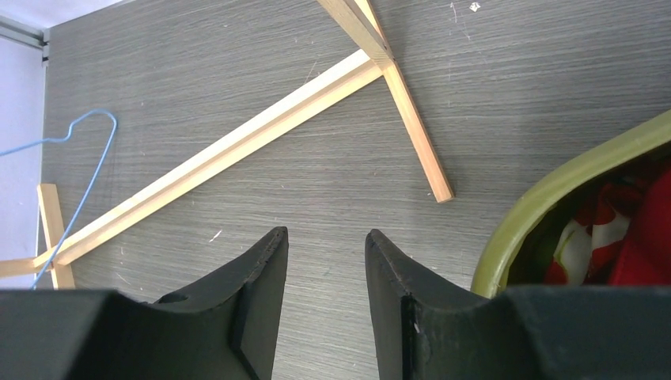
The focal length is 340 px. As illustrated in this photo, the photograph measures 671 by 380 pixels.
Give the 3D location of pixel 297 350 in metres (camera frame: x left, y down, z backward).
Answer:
(0.036, 0.163, -0.356)

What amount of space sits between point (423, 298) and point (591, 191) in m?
0.157

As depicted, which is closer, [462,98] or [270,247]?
[270,247]

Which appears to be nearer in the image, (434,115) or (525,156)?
(525,156)

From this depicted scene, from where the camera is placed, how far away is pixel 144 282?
468 millimetres

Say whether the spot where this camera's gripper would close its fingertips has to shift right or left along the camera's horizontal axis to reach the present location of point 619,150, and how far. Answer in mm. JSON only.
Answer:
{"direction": "right", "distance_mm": 96}

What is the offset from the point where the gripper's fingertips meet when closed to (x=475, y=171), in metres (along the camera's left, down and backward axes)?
(-0.123, -0.037, -0.135)

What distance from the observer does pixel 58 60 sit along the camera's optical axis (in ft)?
1.942

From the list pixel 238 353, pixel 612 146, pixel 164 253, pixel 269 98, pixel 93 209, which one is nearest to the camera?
pixel 238 353

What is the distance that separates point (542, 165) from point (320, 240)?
8.12 inches

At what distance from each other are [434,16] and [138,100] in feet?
1.361

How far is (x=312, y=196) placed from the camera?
35.3 centimetres

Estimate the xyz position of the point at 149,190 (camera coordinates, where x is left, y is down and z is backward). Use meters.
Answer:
(0.220, -0.005, -0.412)

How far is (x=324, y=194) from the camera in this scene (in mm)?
347

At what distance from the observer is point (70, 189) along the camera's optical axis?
56.2cm

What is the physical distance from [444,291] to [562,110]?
24.9 cm

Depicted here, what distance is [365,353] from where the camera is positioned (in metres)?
0.322

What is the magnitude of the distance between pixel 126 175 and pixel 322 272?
13.49 inches

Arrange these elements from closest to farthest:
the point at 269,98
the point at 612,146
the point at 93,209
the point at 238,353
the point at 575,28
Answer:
1. the point at 238,353
2. the point at 612,146
3. the point at 575,28
4. the point at 269,98
5. the point at 93,209

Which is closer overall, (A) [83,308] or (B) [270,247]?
(A) [83,308]

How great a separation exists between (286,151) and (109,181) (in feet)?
1.056

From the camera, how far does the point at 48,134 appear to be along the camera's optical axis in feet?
1.967

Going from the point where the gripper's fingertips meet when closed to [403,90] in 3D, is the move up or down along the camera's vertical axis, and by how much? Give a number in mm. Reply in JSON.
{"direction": "up", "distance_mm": 107}

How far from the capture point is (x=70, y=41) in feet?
1.890

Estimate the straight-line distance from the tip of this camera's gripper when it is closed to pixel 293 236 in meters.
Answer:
0.217

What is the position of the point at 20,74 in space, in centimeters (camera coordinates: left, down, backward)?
(58.2, -22.6, -63.6)

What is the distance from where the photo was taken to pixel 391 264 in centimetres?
10.0
